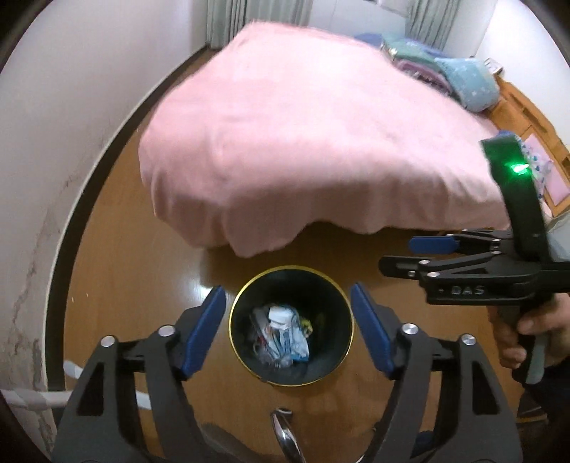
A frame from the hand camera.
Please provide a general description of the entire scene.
The photograph looks down at a brown floor beside a bed with a pink cover, with patterned pillows in the background. A round, dark container with a gold-coloured rim holds crumpled white and pale blue items. Black gripper jaws with blue pads extend from the bottom edge, and a hand at the right holds another black gripper device with a green light.
Of the wooden floor located at (x=118, y=256) and the pink bedspread located at (x=306, y=142), which sits deeper in the scene?
The farther one is the wooden floor.
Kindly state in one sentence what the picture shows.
The picture shows a gripper above a round bin containing crumpled items on a brown floor, next to a bed with a pink cover, while a hand holds a second gripper at the right.
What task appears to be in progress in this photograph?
Apparently putting rubbish into a bin
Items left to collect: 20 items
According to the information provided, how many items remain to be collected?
20 items
